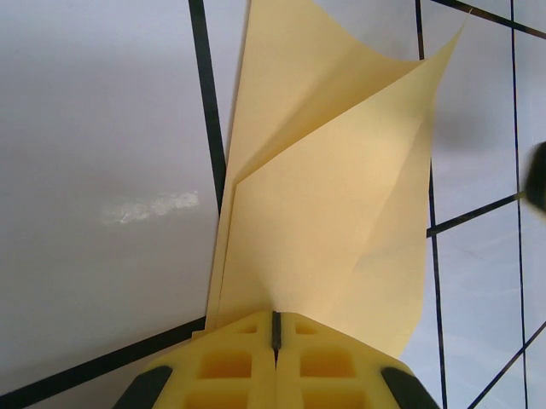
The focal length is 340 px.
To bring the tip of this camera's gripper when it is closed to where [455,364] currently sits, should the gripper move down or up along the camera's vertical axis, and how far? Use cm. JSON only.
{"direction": "down", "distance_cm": 4.3}

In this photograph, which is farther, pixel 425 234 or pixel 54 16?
pixel 425 234

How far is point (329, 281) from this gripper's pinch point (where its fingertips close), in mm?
25

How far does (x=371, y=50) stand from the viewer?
12.0 centimetres

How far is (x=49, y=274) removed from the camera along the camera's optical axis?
6.5 cm

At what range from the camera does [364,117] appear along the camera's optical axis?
4.58 inches

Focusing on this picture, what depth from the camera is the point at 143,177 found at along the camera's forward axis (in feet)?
0.25

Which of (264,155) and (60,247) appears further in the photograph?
(264,155)

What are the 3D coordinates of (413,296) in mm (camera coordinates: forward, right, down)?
(140, 59, 38)

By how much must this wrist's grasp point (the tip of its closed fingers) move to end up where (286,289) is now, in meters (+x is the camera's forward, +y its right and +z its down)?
(0.005, 0.003, -0.010)

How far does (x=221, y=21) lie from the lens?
0.09 meters

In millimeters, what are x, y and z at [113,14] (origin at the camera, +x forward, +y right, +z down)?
(71, -34, -41)

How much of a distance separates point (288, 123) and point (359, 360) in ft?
0.21

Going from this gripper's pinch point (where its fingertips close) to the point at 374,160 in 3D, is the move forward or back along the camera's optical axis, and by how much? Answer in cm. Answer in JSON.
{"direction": "forward", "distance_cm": 2.7}

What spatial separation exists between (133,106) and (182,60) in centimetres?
1.7

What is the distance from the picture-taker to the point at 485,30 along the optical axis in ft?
0.57

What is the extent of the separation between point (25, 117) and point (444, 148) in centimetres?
15.4

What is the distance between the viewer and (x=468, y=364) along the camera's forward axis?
0.17 m

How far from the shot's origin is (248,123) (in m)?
0.09

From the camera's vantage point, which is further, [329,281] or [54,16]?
[329,281]

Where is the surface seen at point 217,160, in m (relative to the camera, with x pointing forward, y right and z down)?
(0.086, -0.014, -0.012)

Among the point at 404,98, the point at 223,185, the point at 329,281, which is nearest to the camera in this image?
the point at 223,185

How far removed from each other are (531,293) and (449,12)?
0.617 ft

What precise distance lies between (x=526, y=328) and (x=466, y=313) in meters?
0.09

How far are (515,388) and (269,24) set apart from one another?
0.26 m

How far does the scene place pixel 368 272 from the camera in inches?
4.78

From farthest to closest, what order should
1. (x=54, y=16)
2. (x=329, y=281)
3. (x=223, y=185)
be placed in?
(x=329, y=281), (x=223, y=185), (x=54, y=16)
